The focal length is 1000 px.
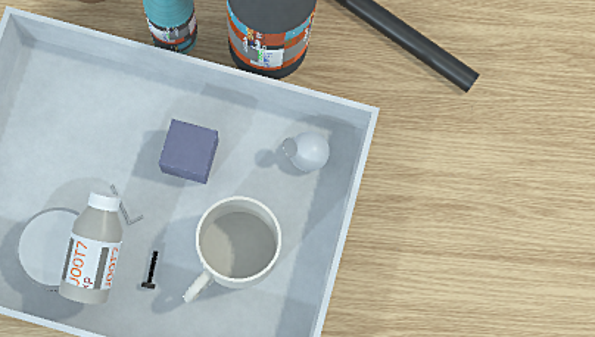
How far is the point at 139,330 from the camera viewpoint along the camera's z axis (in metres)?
1.03

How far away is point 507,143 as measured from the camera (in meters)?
1.10

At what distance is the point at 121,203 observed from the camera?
1.06 m

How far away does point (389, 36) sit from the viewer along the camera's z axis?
1.10m

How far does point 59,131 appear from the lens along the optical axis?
1071mm

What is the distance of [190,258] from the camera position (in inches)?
41.39

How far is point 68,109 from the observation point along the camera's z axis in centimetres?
107.6
